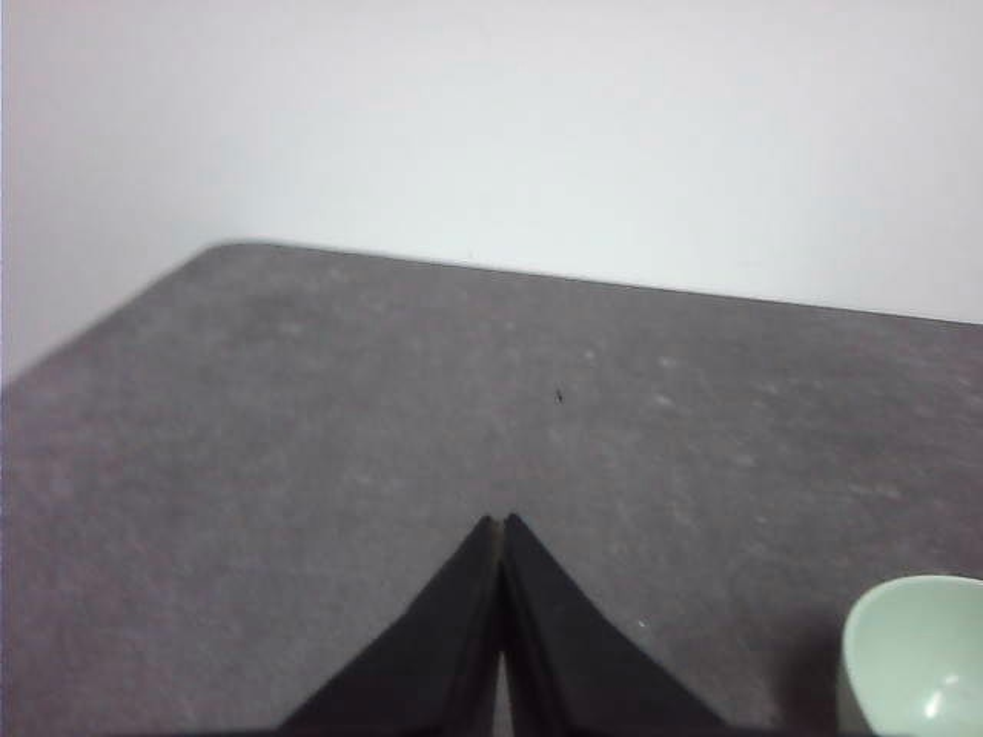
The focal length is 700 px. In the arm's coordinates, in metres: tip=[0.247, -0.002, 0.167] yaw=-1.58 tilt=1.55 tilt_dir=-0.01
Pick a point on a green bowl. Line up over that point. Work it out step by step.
Green bowl: pixel (913, 633)
Going straight down, the gripper lands: below the picture
Gap right in the picture ~ 0.174 m
Gap up in the picture ~ 0.120 m
Picture right, in the arm's axes = (cos(yaw), sin(yaw)) = (cos(-1.58), sin(-1.58)) = (-0.009, -1.000)
Picture up, in the arm's axes = (-sin(yaw), cos(yaw)) = (1.000, -0.009)
Move = gap right * picture right + gap up * picture up = 0.174 * (-0.009, -1.000) + 0.120 * (1.000, -0.009) = (0.118, -0.175) m
Goal = tip + move = (0.247, -0.002) + (0.118, -0.175) = (0.365, -0.177) m
Length of the move = sqrt(0.118**2 + (-0.175)**2) = 0.211 m
Lined up already (within 0.02 m)? 0.211 >= 0.02, so no
